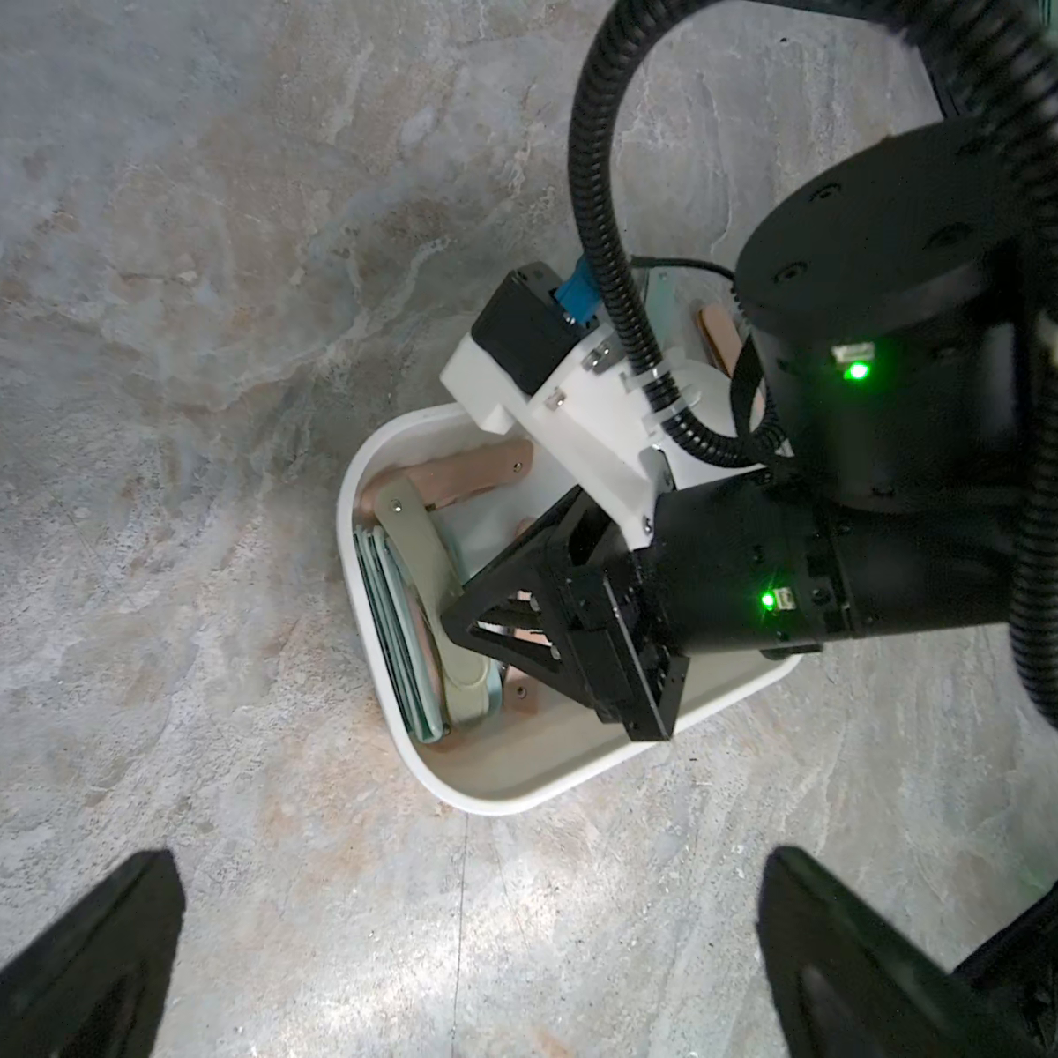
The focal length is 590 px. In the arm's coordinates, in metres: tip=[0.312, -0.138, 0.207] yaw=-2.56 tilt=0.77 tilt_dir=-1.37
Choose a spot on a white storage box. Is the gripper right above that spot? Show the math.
White storage box: at (511, 762)
Where the gripper would land: (320, 753)
Error right in the image ≈ 0.083 m
Error up in the image ≈ -0.003 m
Image right, in the arm's axes = (cos(yaw), sin(yaw)) = (cos(-2.56), sin(-2.56)) = (-0.836, -0.549)
Image up, in the arm's axes = (-sin(yaw), cos(yaw)) = (0.549, -0.836)
Move = error right × image right + error up × image up = 0.083 × (-0.836, -0.549) + (-0.003) × (0.549, -0.836) = (-0.071, -0.043) m
Target = tip + move = (0.312, -0.138) + (-0.071, -0.043) = (0.241, -0.181) m
Distance to move = √((-0.071)² + (-0.043)²) = 0.083 m
Lined up (within 0.02 m)? 0.083 ≥ 0.02, so no
